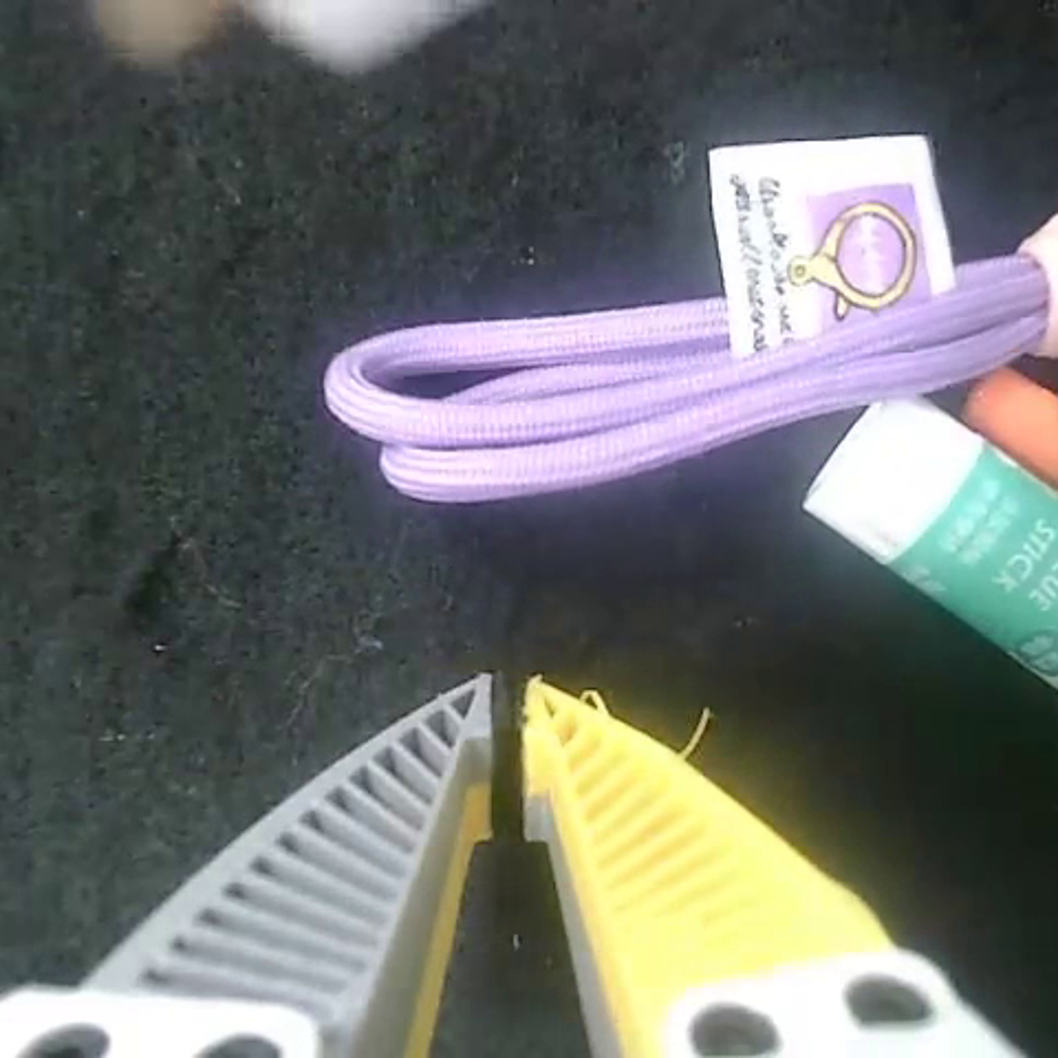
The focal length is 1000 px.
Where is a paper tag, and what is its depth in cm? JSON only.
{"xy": [832, 225], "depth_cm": 13.8}
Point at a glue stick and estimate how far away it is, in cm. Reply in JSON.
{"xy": [913, 486], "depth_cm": 12.5}
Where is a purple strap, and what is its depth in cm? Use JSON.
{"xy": [556, 413], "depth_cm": 13.1}
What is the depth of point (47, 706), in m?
0.149
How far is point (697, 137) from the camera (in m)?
0.148
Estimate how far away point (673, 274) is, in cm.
14.9
